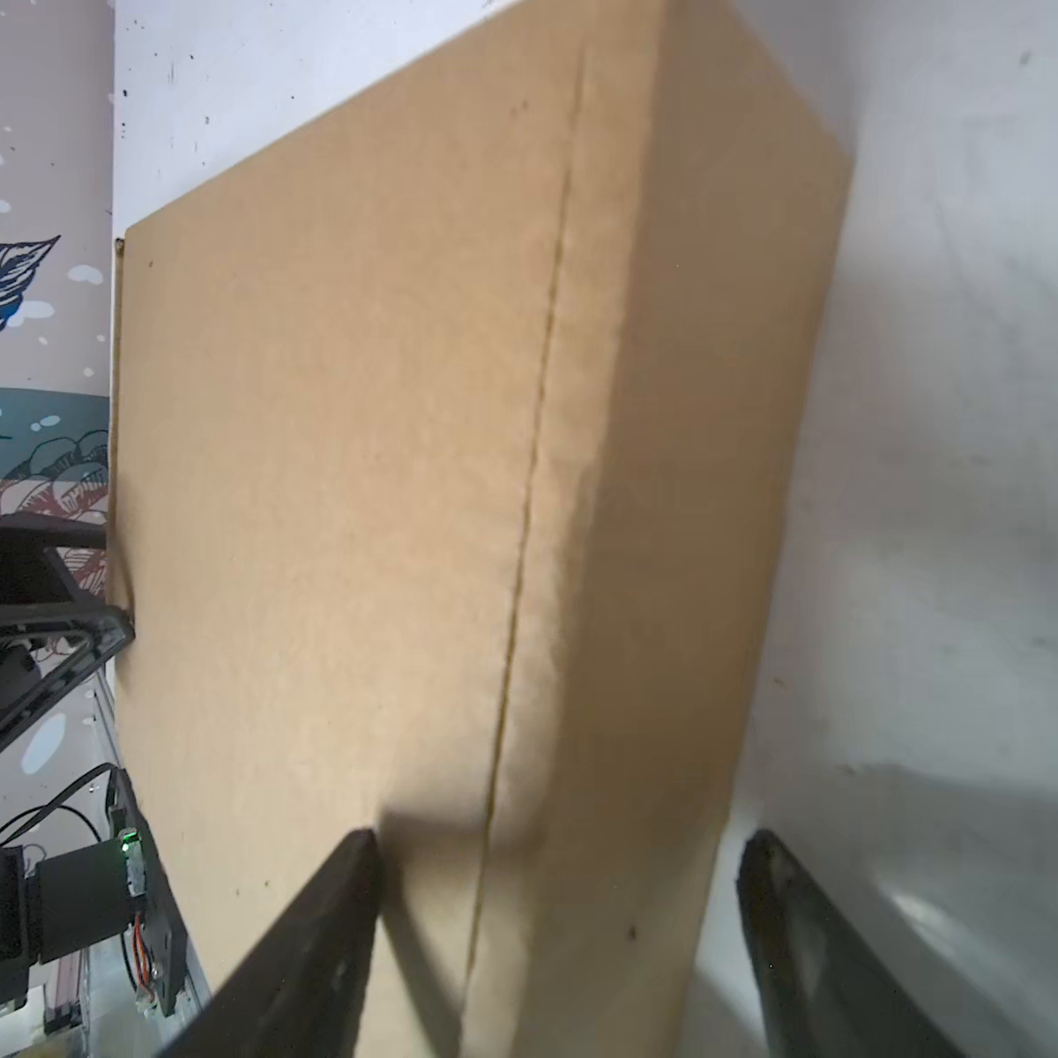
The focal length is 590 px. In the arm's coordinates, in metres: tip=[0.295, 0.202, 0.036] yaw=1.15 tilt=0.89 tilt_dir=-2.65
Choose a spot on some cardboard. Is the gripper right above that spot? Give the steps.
Cardboard: pixel (464, 350)
Going straight down, the gripper lands at: (565, 861)
Offset right in the image: about 0.002 m
Offset up in the image: about 0.071 m
Image right, in the arm's axes = (cos(yaw), sin(yaw)) = (cos(1.15), sin(1.15)) = (0.408, 0.913)
Image up, in the arm's axes = (-sin(yaw), cos(yaw)) = (-0.913, 0.408)
Move = offset right * image right + offset up * image up = 0.002 * (0.408, 0.913) + 0.071 * (-0.913, 0.408) = (-0.064, 0.031) m
Target = tip + move = (0.295, 0.202) + (-0.064, 0.031) = (0.231, 0.233) m
Distance to move = sqrt((-0.064)^2 + 0.031^2) = 0.071 m
Lined up (within 0.02 m)? 0.071 >= 0.02, so no
